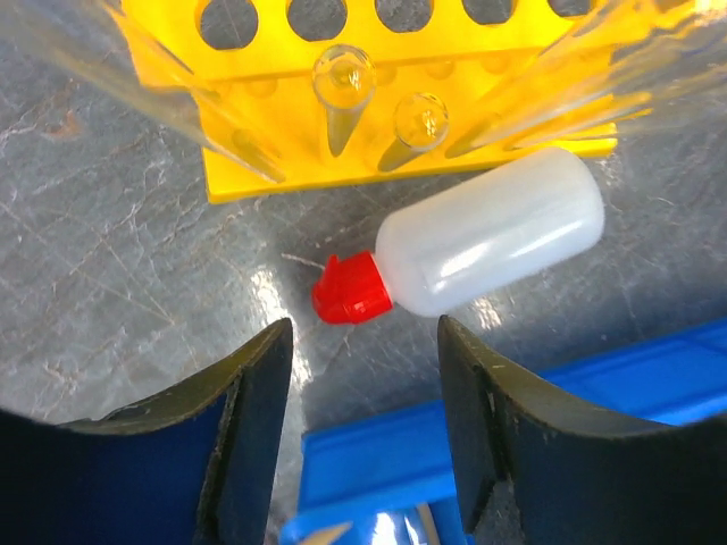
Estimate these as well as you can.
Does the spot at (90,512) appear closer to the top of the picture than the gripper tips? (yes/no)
No.
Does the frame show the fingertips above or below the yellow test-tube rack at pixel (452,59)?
The fingertips appear below the yellow test-tube rack at pixel (452,59) in the frame.
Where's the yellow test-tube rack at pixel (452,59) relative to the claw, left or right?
I'd say right.
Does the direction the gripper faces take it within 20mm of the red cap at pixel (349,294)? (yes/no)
no
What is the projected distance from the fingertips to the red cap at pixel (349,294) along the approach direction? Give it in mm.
I'd say 51mm.
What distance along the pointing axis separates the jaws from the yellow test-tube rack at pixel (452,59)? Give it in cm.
That'd be 9.2cm.
